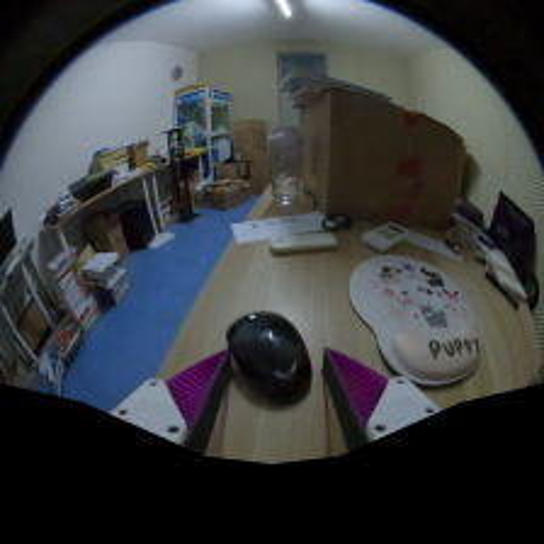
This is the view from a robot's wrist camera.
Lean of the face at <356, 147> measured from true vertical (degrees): 1 degree
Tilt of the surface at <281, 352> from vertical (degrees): 69 degrees
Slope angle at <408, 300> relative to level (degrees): 0 degrees
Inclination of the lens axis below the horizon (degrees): 37 degrees
